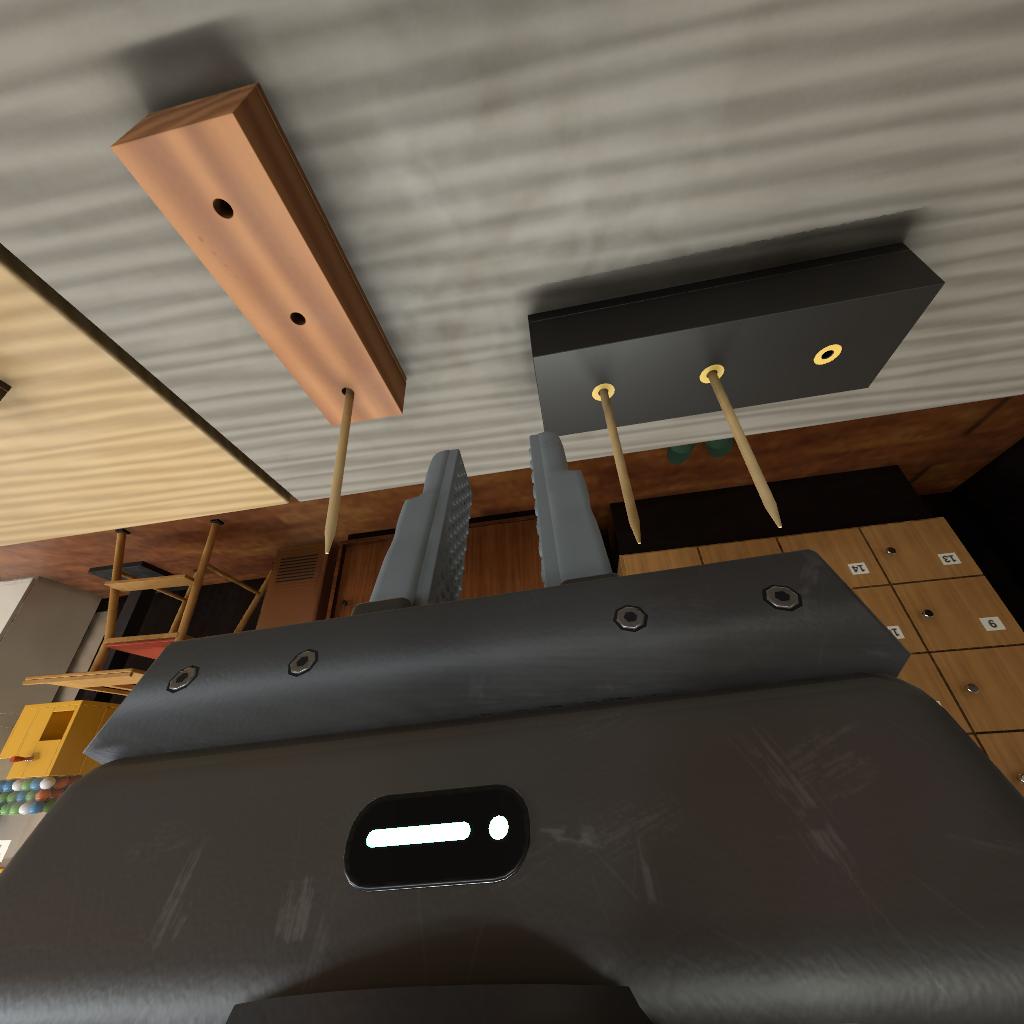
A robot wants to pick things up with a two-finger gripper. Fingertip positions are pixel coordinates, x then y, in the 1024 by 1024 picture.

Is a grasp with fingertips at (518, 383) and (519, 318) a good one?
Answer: No

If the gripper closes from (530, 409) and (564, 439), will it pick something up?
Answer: No

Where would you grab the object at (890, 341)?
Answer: [[749, 486], [766, 456]]

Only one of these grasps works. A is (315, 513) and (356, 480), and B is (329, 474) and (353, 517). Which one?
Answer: B

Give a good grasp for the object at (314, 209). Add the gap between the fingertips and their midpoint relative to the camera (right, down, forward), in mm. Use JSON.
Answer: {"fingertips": [[300, 471], [363, 520]], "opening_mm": 49, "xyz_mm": [-92, -7, 215]}

